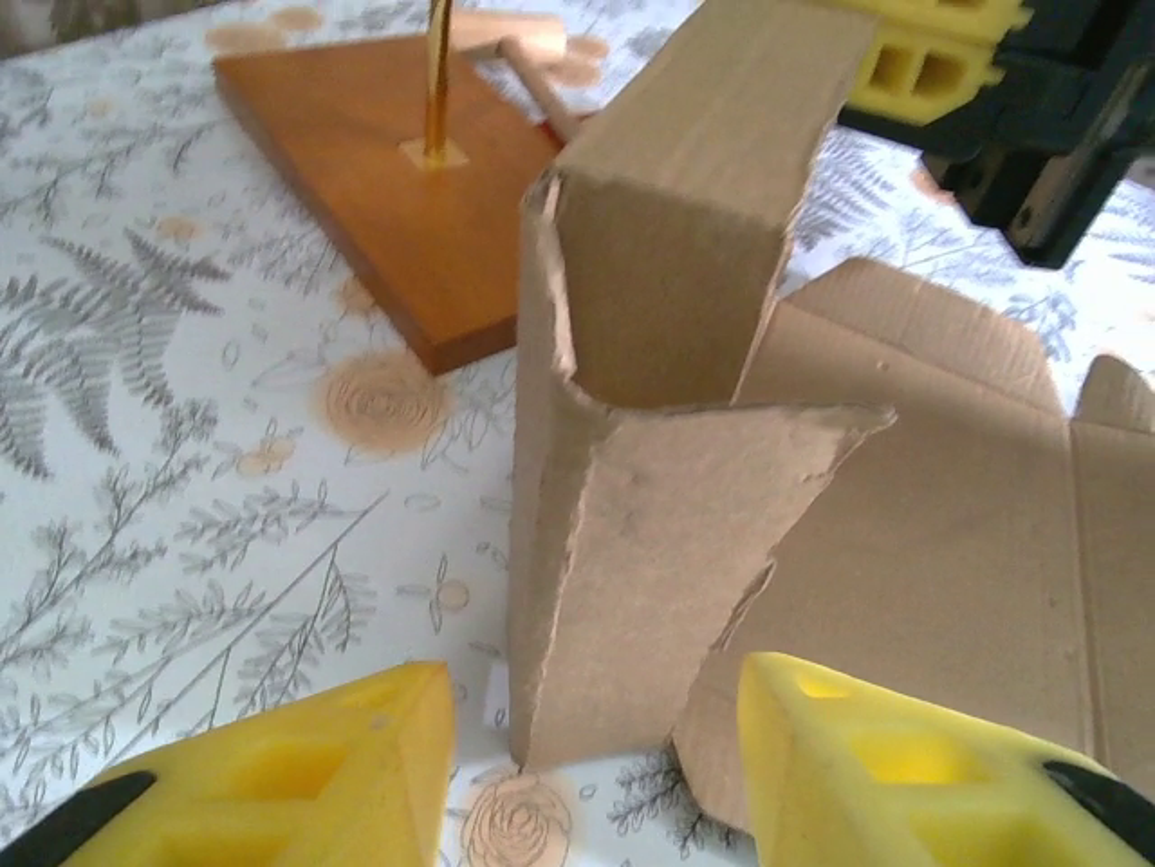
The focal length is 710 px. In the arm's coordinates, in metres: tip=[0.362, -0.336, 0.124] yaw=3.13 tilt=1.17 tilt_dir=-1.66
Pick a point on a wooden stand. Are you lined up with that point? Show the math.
Wooden stand: at (388, 172)
Where the gripper would land if lowered vertically: (524, 850)
Error right in the image ≈ -0.074 m
Error up in the image ≈ 0.247 m
Image right, in the arm's axes = (cos(yaw), sin(yaw)) = (cos(3.13), sin(3.13)) = (-1.000, 0.012)
Image up, in the arm's axes = (-sin(yaw), cos(yaw)) = (-0.012, -1.000)
Move = error right · image right + error up · image up = -0.074 · (-1.000, 0.012) + 0.247 · (-0.012, -1.000) = (0.071, -0.248) m
Goal = tip + move = (0.362, -0.336) + (0.071, -0.248) = (0.433, -0.584) m
Length of the move = √(0.071² + (-0.248)²) = 0.258 m
Lined up (within 0.02 m)? 0.258 ≥ 0.02, so no
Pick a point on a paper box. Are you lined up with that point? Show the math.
Paper box: at (632, 544)
Where the gripper would land if lowered vertically: (524, 850)
Error right in the image ≈ 0.006 m
Error up in the image ≈ 0.021 m
Image right, in the arm's axes = (cos(yaw), sin(yaw)) = (cos(3.13), sin(3.13)) = (-1.000, 0.012)
Image up, in the arm's axes = (-sin(yaw), cos(yaw)) = (-0.012, -1.000)
Move = error right · image right + error up · image up = 0.006 · (-1.000, 0.012) + 0.021 · (-0.012, -1.000) = (-0.006, -0.021) m
Goal = tip + move = (0.362, -0.336) + (-0.006, -0.021) = (0.356, -0.357) m
Length of the move = √((-0.006)² + (-0.021)²) = 0.022 m
Lined up (within 0.02 m)? 0.022 ≥ 0.02, so no
